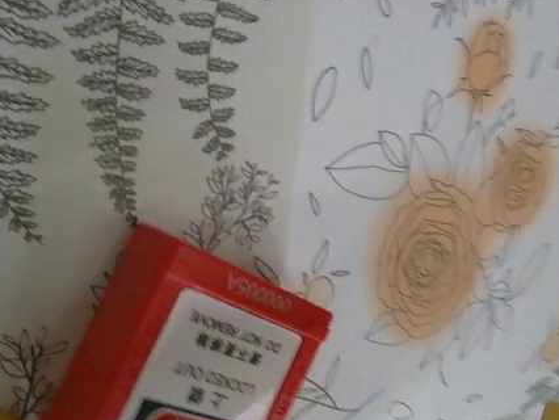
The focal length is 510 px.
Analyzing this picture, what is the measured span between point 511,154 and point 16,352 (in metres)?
0.139

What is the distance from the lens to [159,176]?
0.098m

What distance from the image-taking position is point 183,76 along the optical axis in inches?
3.89

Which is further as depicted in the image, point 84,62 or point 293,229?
point 293,229

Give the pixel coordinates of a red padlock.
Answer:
(186, 383)

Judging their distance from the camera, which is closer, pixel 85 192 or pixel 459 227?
pixel 85 192

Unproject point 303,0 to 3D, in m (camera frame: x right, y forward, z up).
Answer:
(0.005, 0.111, 0.044)

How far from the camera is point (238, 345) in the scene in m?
0.088

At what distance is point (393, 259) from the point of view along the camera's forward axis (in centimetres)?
13.4

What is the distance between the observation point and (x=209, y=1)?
100 mm

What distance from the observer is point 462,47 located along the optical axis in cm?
13.7

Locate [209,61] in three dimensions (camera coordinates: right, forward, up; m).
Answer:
(-0.014, 0.101, 0.029)

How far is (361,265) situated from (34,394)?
78 millimetres

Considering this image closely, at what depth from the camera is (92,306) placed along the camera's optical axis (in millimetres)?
94

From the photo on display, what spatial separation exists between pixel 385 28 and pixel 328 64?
0.061 feet

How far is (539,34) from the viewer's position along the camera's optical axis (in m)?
0.154

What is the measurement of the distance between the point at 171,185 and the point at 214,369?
0.119 feet

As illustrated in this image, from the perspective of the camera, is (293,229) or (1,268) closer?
(1,268)
